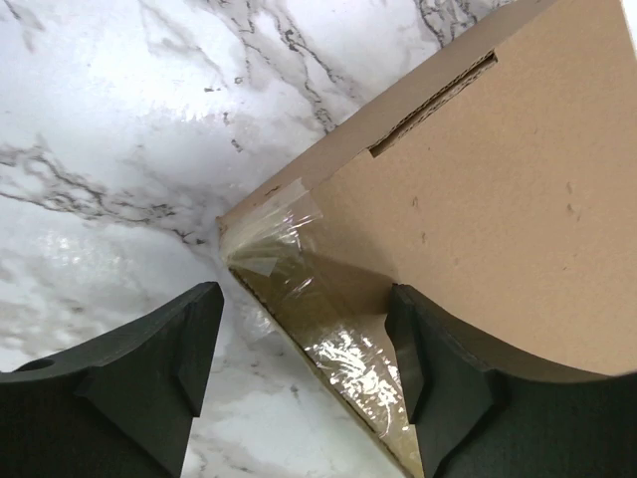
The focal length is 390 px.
Prompt: Does the point at (10, 183) sit beyond the 10 inches mark from the camera? Answer in JSON.
Response: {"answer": false}

Prompt: Am I right that the point at (202, 445) is closer to the camera than the cardboard at pixel (478, 179), or not? Answer in JSON.
Response: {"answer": false}

Prompt: What's the depth to the point at (336, 418)? Use inches. Answer in JSON.
Response: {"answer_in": 9.1}

Prompt: Looking from the camera, how much further away is the point at (218, 138) than the point at (86, 454)? Use inches. Answer in JSON.
Response: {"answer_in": 4.3}

